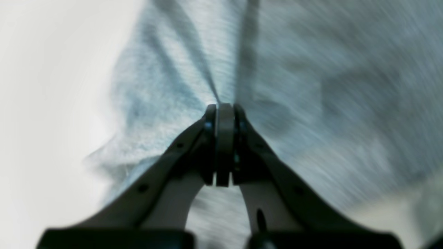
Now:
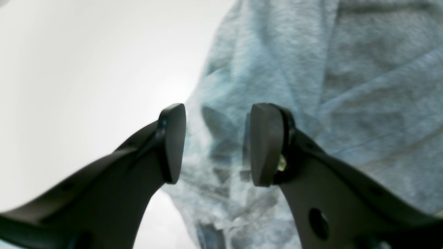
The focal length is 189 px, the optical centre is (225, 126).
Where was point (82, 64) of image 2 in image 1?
[12, 89]
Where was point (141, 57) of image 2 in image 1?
[74, 69]
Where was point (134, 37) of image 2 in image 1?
[60, 47]
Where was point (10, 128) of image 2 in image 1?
out of view
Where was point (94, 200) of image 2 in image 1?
on the gripper
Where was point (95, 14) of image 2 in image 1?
[10, 28]
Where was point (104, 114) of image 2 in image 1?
[51, 139]
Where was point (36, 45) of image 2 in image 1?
out of view
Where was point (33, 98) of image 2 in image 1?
out of view
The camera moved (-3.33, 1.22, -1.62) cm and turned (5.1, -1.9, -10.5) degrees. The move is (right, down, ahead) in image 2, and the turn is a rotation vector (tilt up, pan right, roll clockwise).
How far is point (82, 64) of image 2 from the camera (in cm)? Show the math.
Same point in image 1: (12, 89)
Lens distortion: too large to triangulate
Depth ≈ 20.1 cm
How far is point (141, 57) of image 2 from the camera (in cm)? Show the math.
Same point in image 1: (74, 69)
Lens distortion: small
Without the rotation = (74, 69) rotated by (-5.1, 1.9, 10.5) degrees = (99, 64)
Parallax in x = 99 - 141 = -42 px
Pixels from centre = 99 - 225 = -126 px
Depth = (focal length × move right - pixels from centre × move ahead) / parallax = (189 × (-3.33) - (-126) × (-1.62)) / (-42) = (-629.37 - 204.12) / (-42) = -833.49 / (-42) = 19.8 cm
